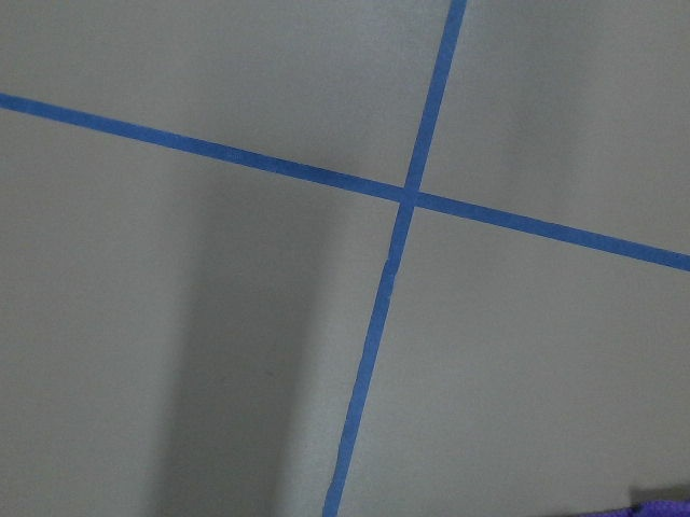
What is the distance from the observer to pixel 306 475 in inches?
13.53

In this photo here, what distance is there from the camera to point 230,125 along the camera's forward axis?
0.336 m

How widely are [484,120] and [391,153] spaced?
6.4 cm

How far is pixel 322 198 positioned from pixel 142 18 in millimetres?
172

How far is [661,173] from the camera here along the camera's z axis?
32.3 cm

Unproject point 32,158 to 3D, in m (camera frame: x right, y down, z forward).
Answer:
(-0.217, -0.068, 0.344)

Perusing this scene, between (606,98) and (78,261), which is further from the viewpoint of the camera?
(78,261)

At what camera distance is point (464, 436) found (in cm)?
33.7

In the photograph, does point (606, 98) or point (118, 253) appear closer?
point (606, 98)

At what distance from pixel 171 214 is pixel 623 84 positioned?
0.311m

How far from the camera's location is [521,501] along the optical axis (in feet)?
1.103

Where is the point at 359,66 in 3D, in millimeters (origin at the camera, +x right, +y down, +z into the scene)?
(9, -126, 330)

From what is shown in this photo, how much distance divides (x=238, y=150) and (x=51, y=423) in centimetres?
23.5

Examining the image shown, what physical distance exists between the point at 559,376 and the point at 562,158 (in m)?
0.144

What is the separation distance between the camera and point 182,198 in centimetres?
34.0

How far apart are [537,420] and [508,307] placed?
79mm

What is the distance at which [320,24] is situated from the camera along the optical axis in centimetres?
33.0

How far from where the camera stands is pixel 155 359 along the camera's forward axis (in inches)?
13.61

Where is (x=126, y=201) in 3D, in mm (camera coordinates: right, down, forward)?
(-151, -38, 342)

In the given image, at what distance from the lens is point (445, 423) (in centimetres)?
33.7
